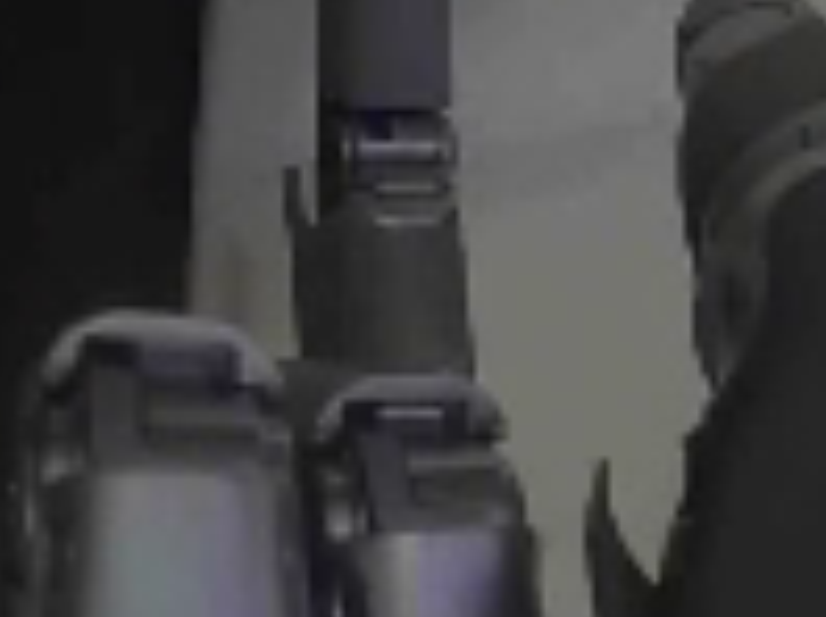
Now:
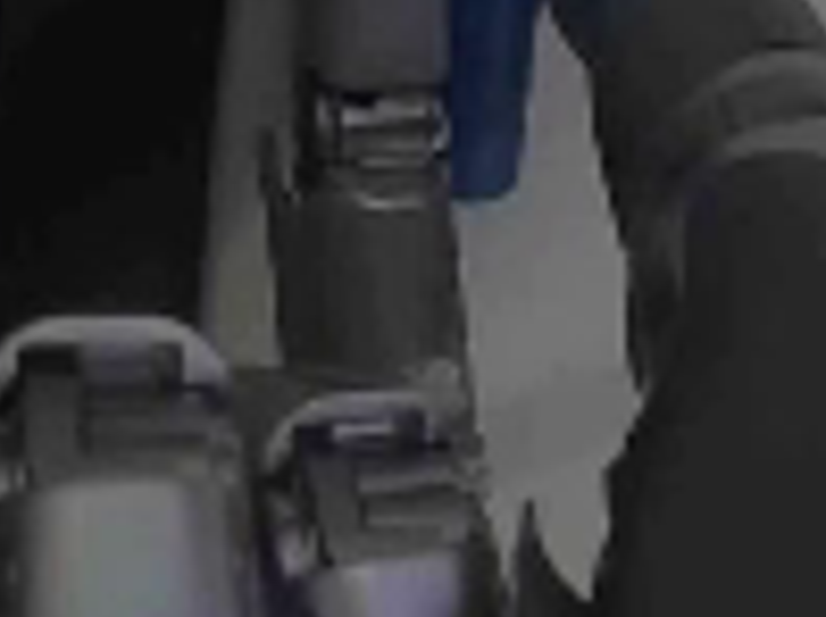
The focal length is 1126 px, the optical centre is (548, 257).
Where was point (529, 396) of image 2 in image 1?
[513, 135]
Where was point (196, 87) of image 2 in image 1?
out of view
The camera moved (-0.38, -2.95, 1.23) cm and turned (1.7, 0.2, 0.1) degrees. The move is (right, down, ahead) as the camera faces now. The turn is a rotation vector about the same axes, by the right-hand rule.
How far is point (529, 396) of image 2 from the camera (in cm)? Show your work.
Same point in image 1: (513, 135)
Lens distortion: too large to triangulate
Depth by eye ≈ 18.5 cm
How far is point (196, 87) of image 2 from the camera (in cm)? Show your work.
Same point in image 1: out of view, so can't triangulate
Depth by eye ≈ 12.2 cm
